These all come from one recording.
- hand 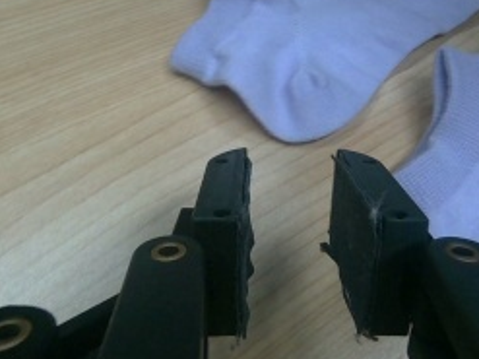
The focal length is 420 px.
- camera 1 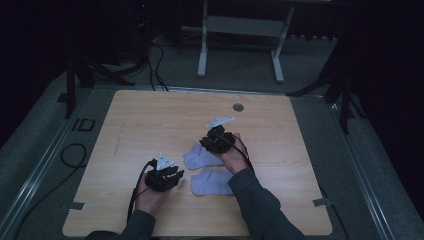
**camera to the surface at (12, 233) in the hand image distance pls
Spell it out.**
one hundred twenty millimetres

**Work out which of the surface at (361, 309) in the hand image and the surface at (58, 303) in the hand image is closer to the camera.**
the surface at (361, 309) in the hand image

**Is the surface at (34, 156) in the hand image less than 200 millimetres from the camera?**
yes

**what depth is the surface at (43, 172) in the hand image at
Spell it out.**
one hundred thirty-one millimetres

